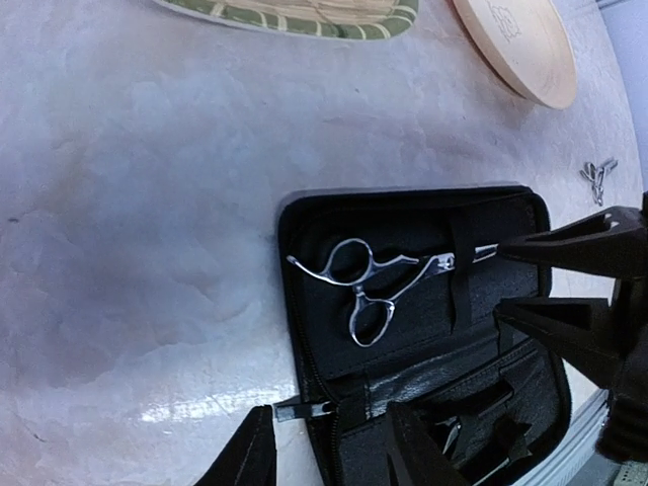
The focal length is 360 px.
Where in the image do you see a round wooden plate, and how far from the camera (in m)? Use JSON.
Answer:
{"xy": [516, 41], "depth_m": 0.270}

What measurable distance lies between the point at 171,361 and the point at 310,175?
11.0 cm

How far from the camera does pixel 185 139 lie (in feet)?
0.485

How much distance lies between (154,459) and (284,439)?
2.63 inches

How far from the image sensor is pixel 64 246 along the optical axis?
123 millimetres

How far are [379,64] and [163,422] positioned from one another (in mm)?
227

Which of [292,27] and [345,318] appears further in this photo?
[345,318]

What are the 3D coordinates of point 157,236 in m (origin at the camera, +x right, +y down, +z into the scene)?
(-0.072, -0.003, 0.142)

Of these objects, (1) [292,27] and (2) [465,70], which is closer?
(1) [292,27]

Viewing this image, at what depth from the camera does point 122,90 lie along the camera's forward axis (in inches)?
5.26

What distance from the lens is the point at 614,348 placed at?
0.392 feet

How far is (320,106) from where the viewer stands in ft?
0.586

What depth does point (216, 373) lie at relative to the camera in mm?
152

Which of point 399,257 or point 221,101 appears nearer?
point 221,101

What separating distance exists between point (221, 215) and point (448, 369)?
0.160 m

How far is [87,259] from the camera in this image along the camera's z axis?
12.8 cm

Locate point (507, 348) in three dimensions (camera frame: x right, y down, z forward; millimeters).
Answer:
(136, 78, 234)

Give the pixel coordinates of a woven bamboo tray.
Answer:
(304, 12)

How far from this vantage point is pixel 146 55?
0.138 metres
